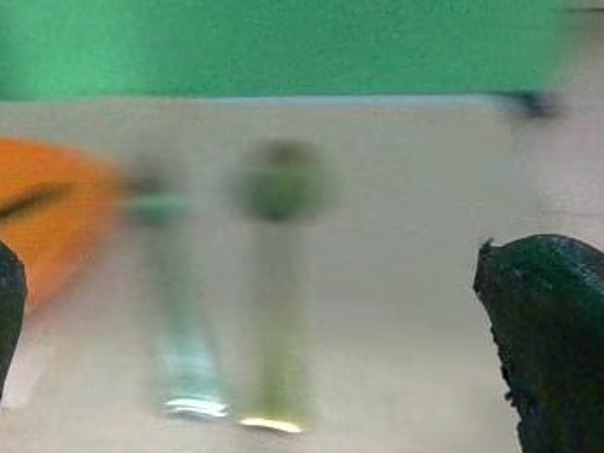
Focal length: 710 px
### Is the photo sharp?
No, much of it is blurry, especially around the middle.

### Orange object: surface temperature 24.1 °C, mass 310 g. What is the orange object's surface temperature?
24.1 °C

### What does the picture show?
A blurry close view from a gripper, with its dark fingers at the sides, of two upright-looking greenish shapes on a pale surface, an orange object at the left and a green area along the top.

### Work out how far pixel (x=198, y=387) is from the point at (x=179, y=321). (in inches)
Estimated: 1.6 in.

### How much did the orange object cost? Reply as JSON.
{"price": null, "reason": "can't tell from the photo"}

